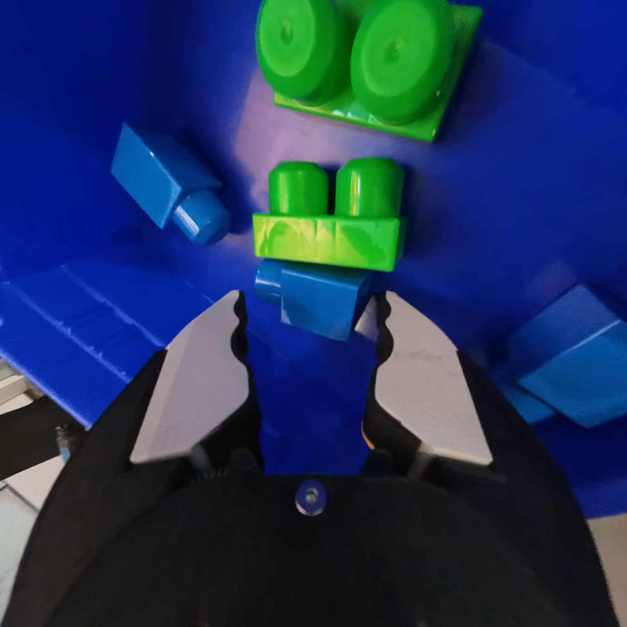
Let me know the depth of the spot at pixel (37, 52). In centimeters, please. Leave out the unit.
11
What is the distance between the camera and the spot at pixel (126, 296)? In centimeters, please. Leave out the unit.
17
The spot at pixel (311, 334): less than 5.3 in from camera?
no
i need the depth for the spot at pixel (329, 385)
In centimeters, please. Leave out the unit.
19
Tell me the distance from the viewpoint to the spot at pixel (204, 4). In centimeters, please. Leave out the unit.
11
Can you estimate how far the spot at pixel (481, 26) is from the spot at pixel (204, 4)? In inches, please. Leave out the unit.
4
